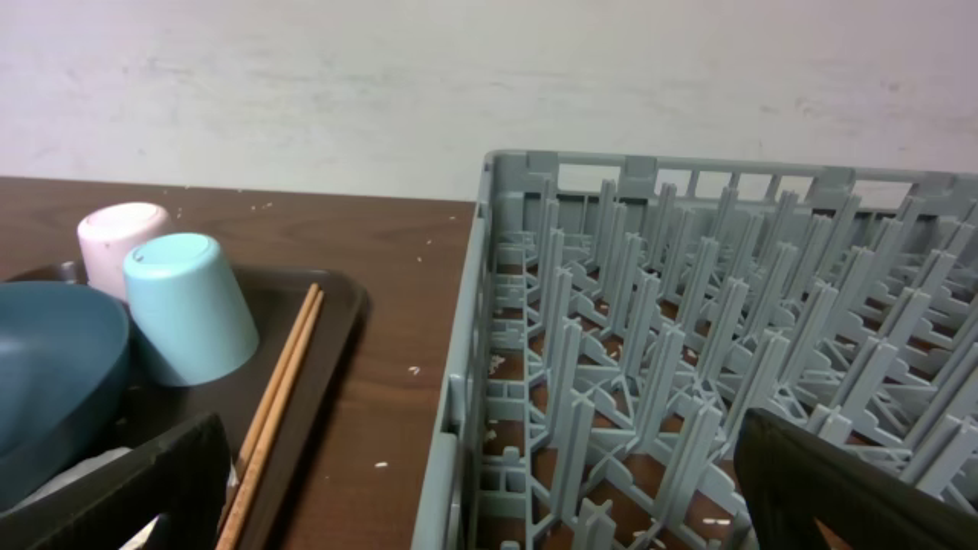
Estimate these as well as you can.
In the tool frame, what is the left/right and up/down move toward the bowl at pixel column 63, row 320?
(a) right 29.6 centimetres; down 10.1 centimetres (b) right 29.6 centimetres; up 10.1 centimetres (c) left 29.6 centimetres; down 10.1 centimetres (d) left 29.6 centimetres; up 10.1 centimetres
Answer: (c) left 29.6 centimetres; down 10.1 centimetres
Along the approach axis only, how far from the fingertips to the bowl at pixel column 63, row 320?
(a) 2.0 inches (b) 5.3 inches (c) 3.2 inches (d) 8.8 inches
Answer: (d) 8.8 inches
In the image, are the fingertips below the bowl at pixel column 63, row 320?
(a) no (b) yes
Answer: (b) yes
